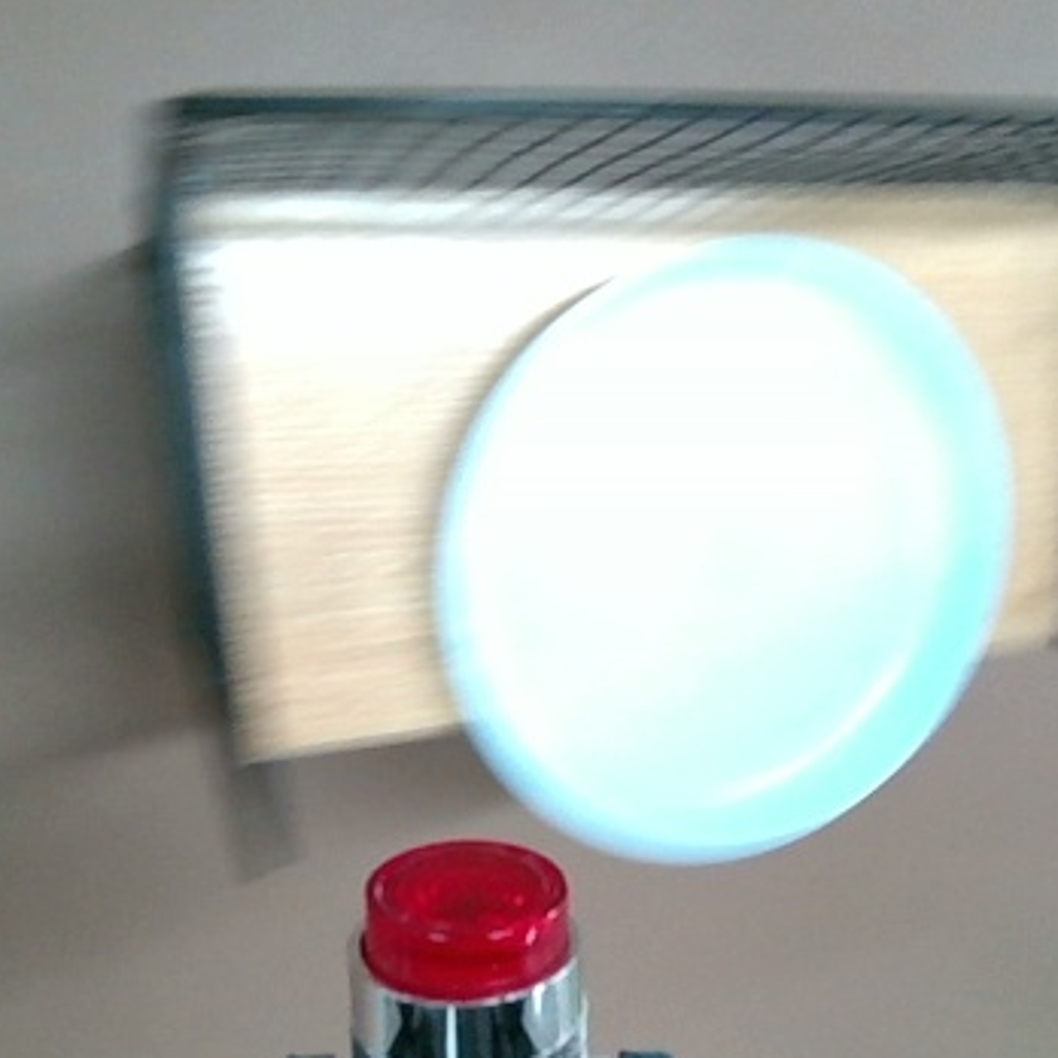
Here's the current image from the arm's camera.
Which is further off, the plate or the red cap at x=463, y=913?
The plate.

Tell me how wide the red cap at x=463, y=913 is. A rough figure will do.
~2 cm.

